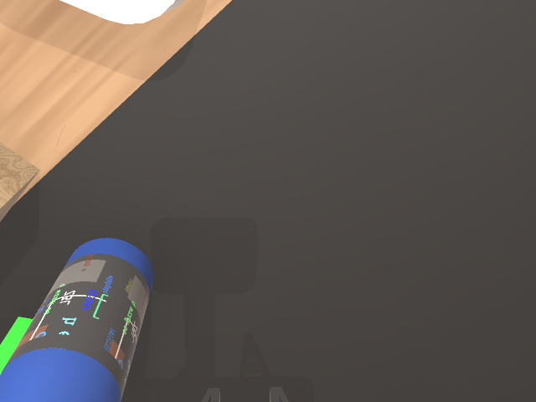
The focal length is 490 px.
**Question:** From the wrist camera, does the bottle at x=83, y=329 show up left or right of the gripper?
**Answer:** left

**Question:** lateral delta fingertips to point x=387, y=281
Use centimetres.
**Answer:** right 7.4 centimetres

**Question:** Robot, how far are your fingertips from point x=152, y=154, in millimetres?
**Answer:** 117 millimetres

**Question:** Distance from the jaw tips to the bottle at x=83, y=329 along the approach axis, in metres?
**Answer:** 0.033 metres

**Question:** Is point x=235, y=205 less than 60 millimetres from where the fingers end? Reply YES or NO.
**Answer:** NO

